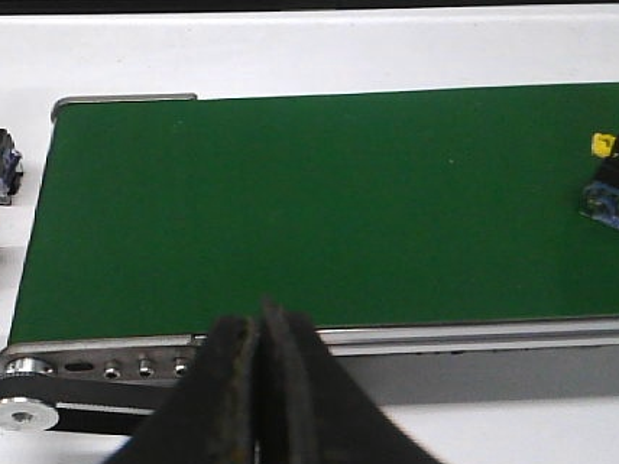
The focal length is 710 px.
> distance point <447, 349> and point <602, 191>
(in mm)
Close to 105 millimeters.
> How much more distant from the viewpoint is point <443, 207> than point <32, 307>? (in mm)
Something like 48 millimeters.
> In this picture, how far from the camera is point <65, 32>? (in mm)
Point <65, 32> sits about 532 millimeters away.
